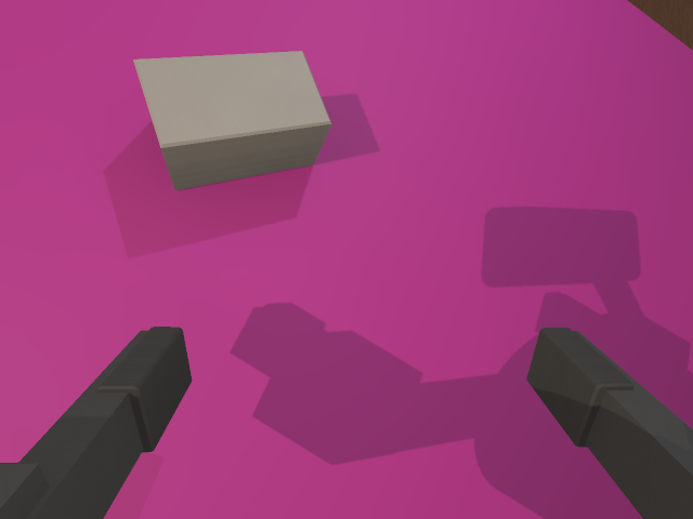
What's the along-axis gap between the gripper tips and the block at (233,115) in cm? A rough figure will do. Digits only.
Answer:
5
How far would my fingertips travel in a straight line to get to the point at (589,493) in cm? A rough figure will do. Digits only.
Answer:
15
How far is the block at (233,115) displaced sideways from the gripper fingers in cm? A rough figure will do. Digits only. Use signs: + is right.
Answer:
-4
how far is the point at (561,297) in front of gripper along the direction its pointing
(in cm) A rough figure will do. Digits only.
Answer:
8
